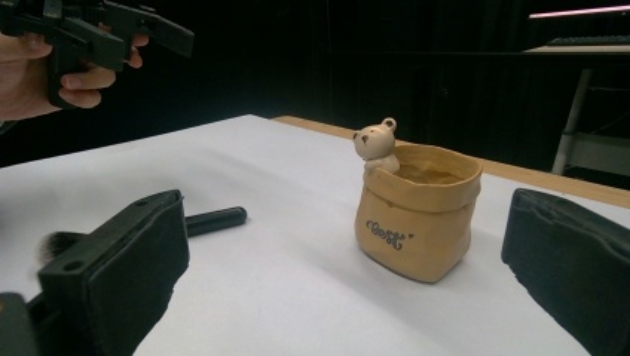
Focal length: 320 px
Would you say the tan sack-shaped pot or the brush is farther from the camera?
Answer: The brush
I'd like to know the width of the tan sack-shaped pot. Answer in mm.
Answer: ~73 millimeters
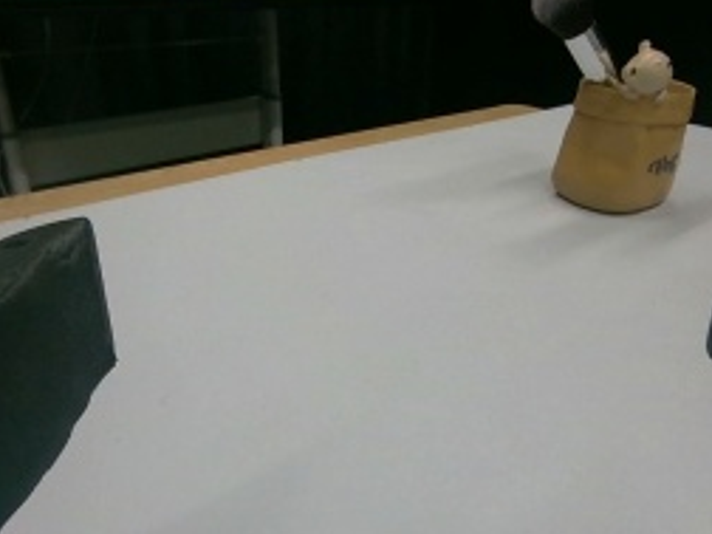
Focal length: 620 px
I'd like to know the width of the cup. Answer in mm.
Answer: ~73 millimeters
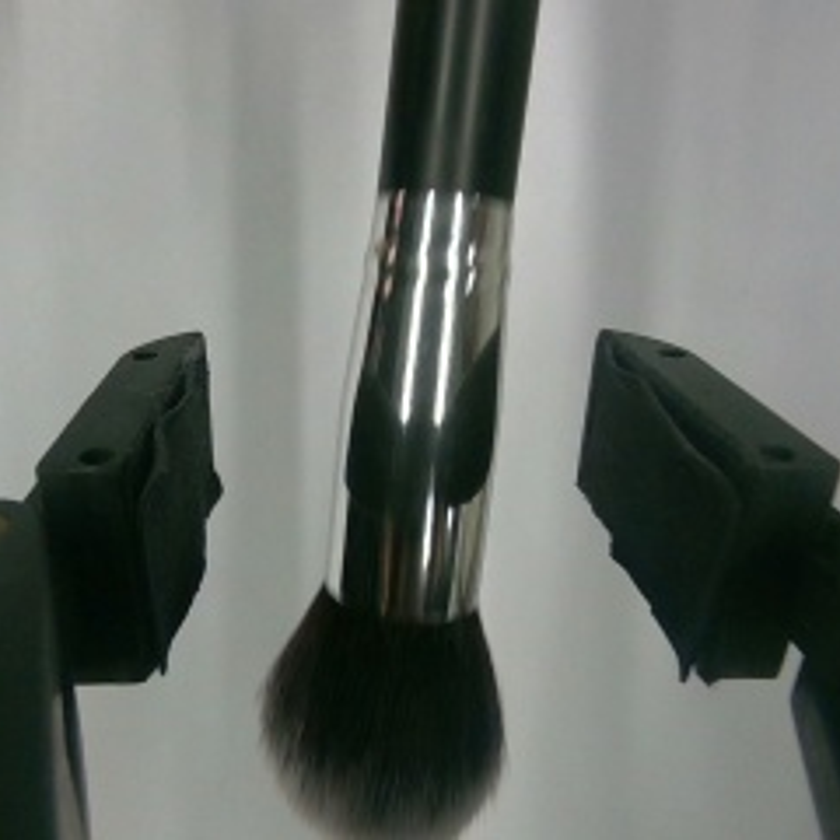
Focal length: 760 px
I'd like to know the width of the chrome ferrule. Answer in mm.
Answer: ~20 millimeters
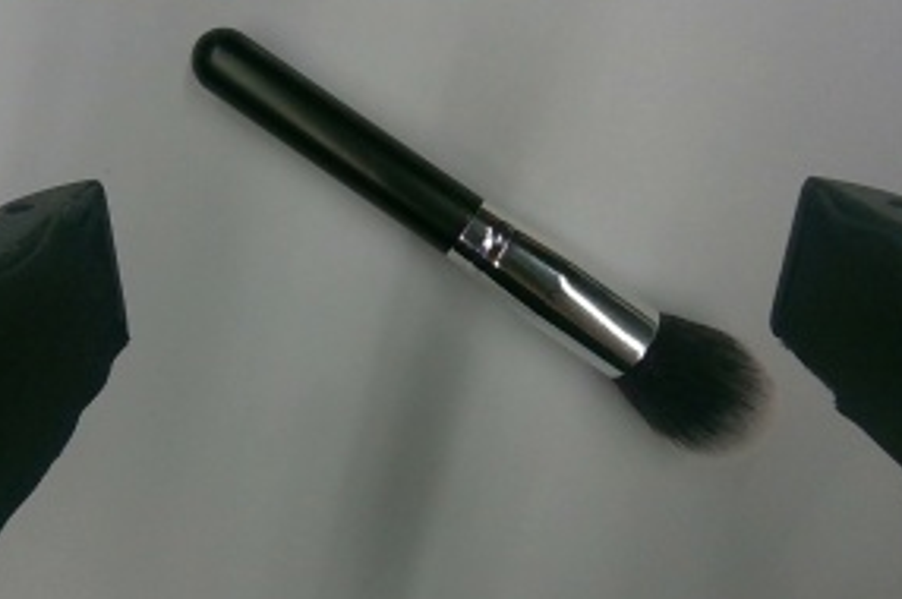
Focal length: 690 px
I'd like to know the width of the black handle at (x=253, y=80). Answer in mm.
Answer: ~14 millimeters
